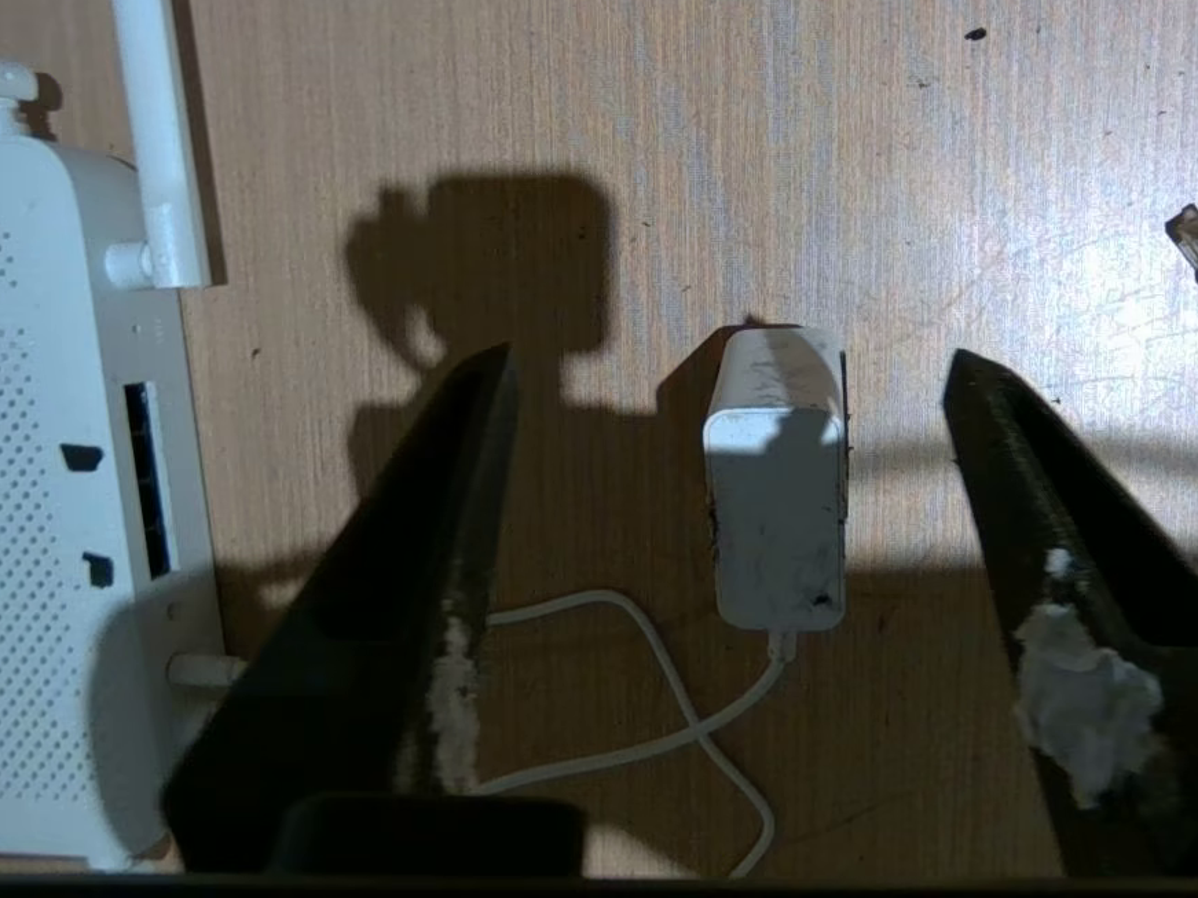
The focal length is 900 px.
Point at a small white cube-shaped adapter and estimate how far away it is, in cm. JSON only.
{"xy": [775, 421], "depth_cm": 17.3}
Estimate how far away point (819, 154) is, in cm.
21.9
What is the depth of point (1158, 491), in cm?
21.9
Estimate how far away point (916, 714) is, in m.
0.240
